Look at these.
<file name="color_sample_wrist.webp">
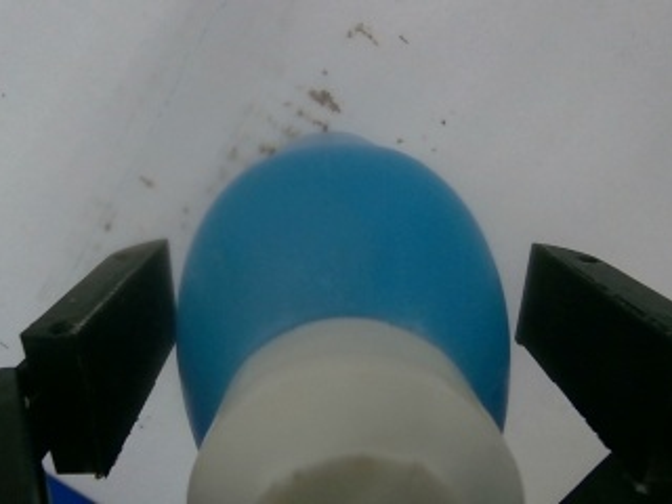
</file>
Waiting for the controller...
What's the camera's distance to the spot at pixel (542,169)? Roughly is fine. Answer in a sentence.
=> It's roughly 22 centimeters from the lens.
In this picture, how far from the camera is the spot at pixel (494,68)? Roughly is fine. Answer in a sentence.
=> Its depth is about 21 centimeters.
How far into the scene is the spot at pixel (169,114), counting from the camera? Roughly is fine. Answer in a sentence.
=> That's 21 centimeters.
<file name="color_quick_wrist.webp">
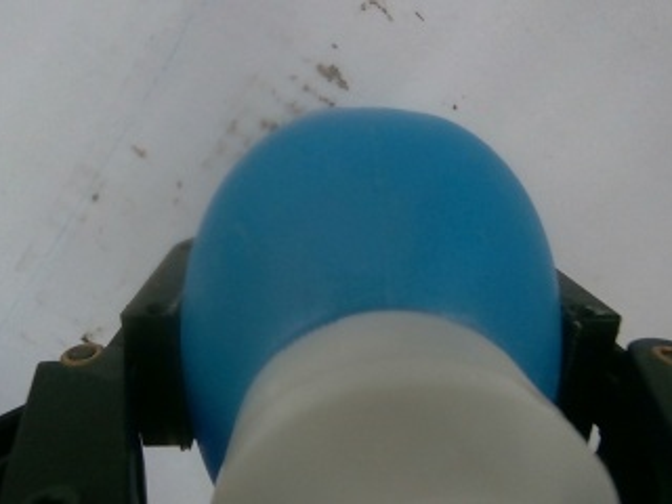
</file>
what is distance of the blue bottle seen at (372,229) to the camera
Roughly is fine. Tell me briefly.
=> Maybe 7 centimeters.
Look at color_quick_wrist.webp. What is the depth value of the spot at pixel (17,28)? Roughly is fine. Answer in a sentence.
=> I'd estimate 19 centimeters.
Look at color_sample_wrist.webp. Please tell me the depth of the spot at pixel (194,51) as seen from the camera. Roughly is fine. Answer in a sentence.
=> Its depth is about 20 centimeters.
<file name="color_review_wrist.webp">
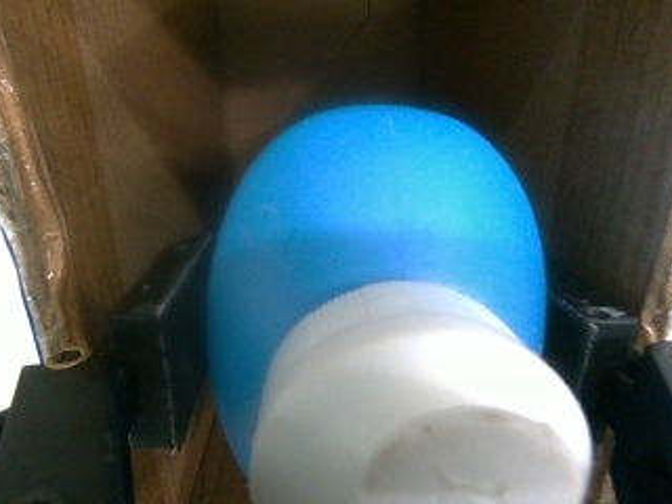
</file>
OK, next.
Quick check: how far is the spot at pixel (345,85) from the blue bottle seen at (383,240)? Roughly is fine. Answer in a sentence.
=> That's roughly 17 centimeters.
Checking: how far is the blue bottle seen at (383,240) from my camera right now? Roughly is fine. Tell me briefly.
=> Estimated at 7 centimeters.
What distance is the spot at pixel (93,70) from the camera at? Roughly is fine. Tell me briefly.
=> Estimated at 8 centimeters.
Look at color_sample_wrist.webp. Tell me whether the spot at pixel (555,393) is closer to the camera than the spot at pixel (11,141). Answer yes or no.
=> No
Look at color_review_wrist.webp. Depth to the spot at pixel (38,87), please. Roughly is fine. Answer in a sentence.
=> It's about 6 centimeters away.
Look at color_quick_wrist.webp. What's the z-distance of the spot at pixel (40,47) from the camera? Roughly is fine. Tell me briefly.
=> Roughly 19 centimeters.
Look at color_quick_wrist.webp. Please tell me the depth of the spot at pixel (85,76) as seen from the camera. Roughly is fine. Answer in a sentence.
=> That's 20 centimeters.
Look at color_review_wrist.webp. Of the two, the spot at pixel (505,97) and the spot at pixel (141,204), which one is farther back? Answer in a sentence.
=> The spot at pixel (505,97) is more distant.
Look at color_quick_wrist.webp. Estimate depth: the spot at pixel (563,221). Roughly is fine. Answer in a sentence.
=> It's 22 centimeters away.
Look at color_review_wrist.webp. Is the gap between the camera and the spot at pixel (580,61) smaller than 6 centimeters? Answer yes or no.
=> No
